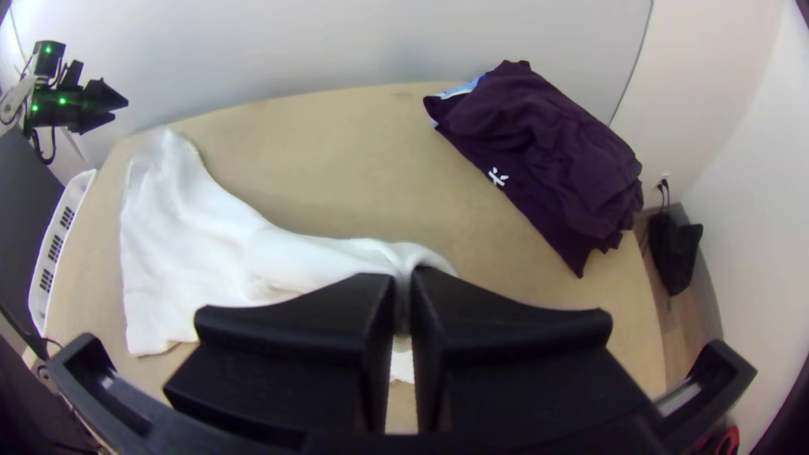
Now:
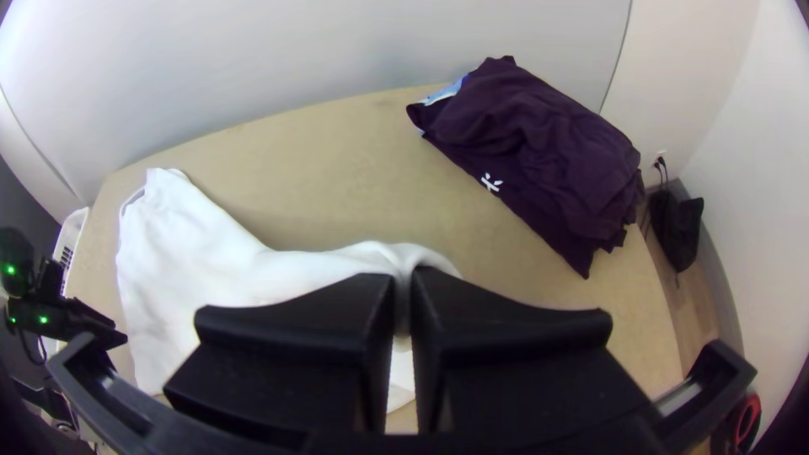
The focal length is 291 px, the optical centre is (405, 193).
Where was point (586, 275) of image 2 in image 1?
[580, 274]
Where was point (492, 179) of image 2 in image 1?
[499, 174]
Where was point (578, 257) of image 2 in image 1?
[574, 255]
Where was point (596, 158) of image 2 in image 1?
[598, 161]
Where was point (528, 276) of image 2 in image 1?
[525, 269]
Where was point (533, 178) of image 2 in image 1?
[537, 175]
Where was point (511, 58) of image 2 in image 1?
[526, 63]
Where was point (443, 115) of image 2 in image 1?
[458, 109]
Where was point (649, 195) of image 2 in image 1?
[649, 215]
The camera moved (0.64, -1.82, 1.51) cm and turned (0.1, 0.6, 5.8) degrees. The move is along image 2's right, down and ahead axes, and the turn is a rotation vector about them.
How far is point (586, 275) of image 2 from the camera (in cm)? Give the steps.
In image 1: (580, 274)
Lens distortion: too large to triangulate
Depth ≈ 26.2 cm
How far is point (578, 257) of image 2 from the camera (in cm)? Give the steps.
In image 1: (574, 255)
Lens distortion: too large to triangulate
Depth ≈ 26.3 cm
